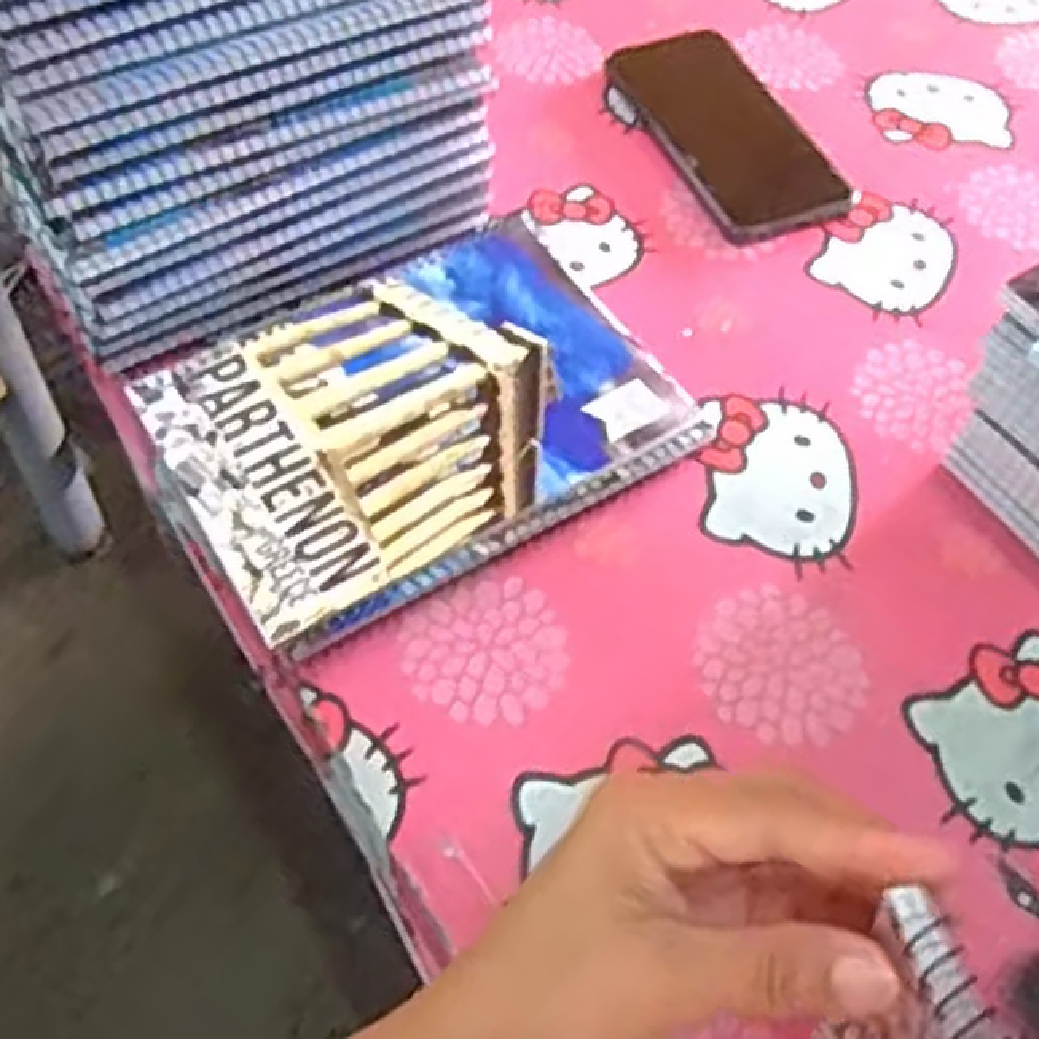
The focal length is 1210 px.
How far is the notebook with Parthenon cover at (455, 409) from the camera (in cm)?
52.0
